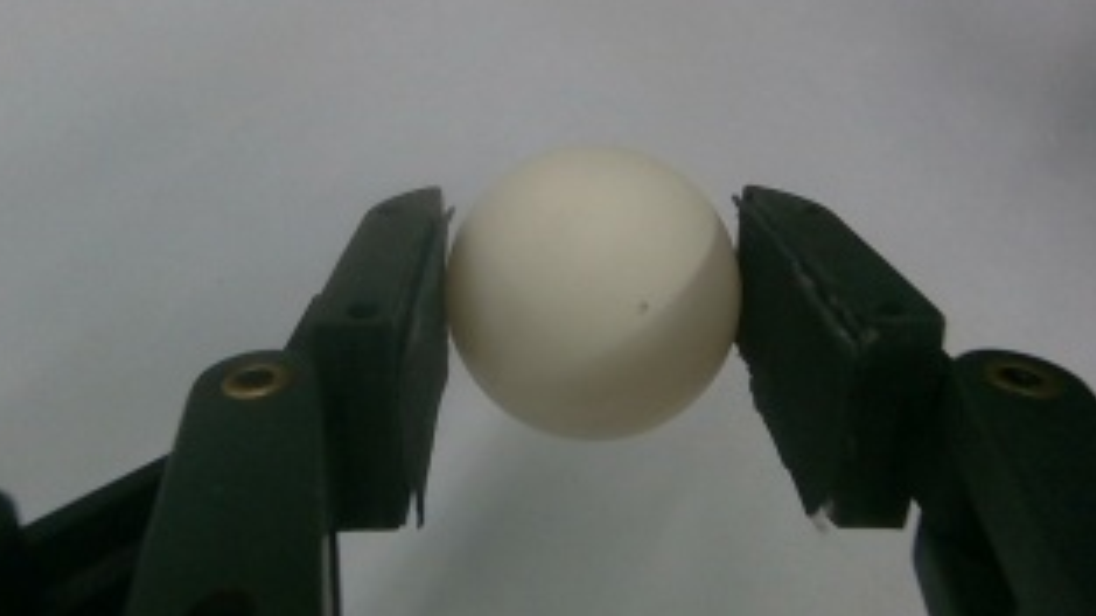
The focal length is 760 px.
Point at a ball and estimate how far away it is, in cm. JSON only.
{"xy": [593, 295], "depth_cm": 7.9}
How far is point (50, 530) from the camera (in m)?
0.061
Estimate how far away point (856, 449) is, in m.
0.071
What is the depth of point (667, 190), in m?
0.090
